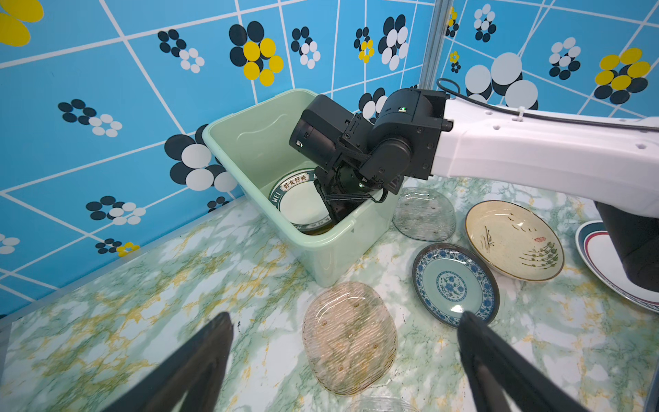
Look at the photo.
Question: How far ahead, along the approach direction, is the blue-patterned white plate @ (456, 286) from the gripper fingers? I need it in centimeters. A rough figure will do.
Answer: 25 cm.

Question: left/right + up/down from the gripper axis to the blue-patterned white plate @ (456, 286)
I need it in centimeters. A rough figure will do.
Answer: Right: 21 cm; down: 26 cm.

